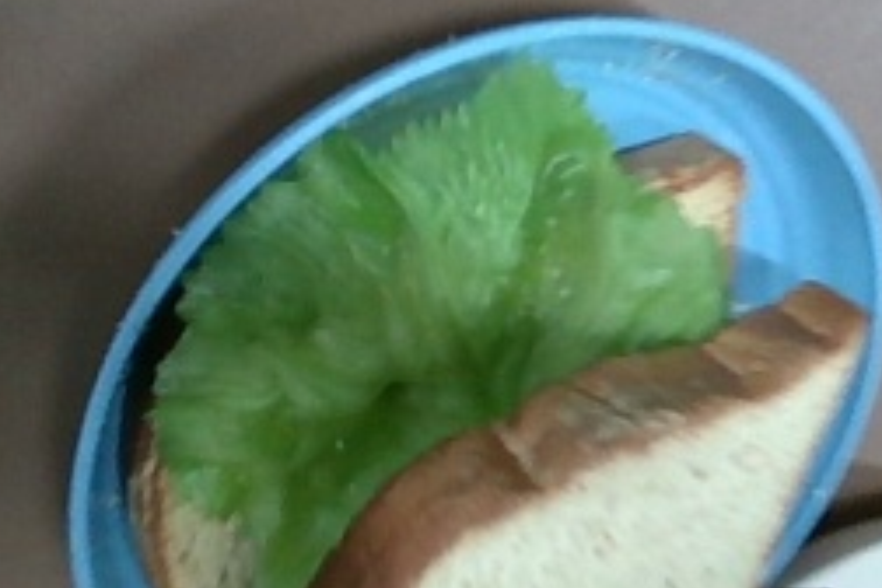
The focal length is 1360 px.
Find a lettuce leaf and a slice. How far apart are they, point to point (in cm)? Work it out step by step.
Lettuce leaf: pixel (428, 274), depth ≈ 25.7 cm
Slice: pixel (554, 579), depth ≈ 22.4 cm
Gap across the image ≈ 5.1 cm
Depth gap = 25.7 − 22.4 = 3.3 cm
Straight-line distance = √(gap across the image² + depth gap²) = √(5.1² + 3.3²) = 6.1 cm
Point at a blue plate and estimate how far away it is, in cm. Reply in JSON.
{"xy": [652, 75], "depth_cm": 29.4}
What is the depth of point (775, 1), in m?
0.317
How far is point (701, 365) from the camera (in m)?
0.244
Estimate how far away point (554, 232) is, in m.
0.263
